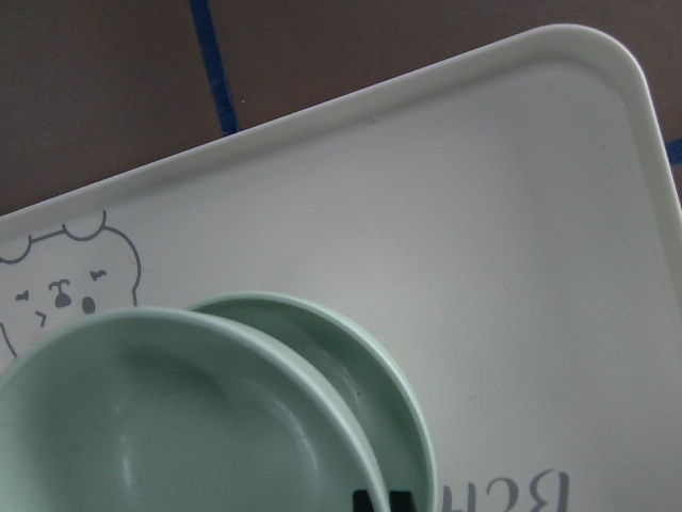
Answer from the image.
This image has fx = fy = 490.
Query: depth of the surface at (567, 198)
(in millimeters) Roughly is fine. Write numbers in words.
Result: Two hundred six millimetres
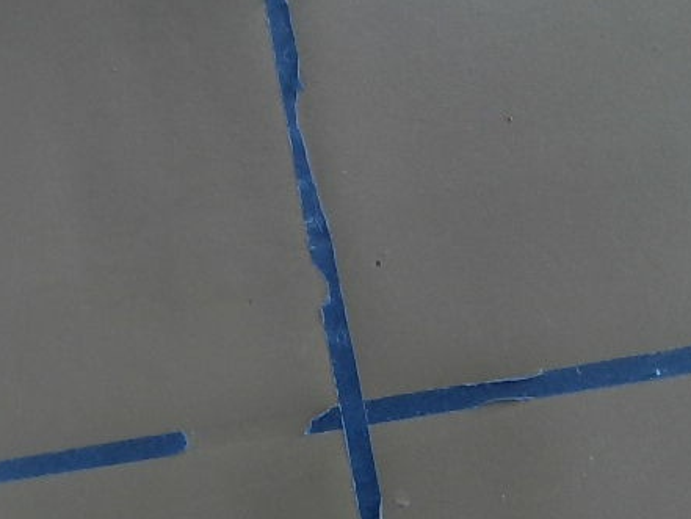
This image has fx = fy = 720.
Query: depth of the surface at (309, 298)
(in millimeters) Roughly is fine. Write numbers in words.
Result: Two hundred ninety-five millimetres
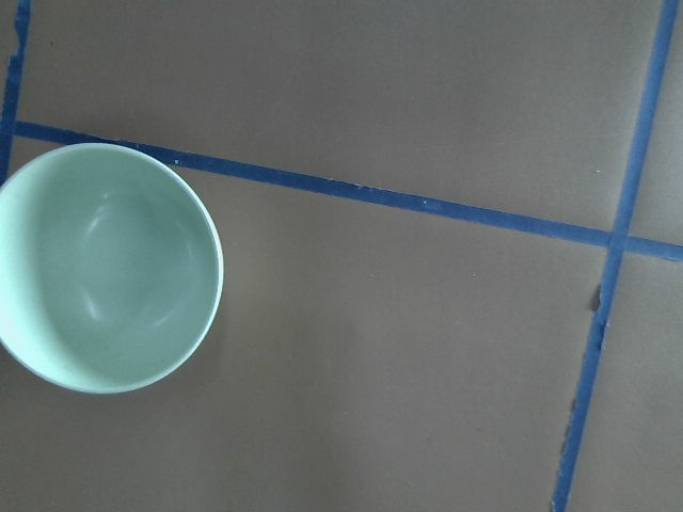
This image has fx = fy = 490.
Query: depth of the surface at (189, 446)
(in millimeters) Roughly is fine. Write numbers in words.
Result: Three hundred twenty-nine millimetres
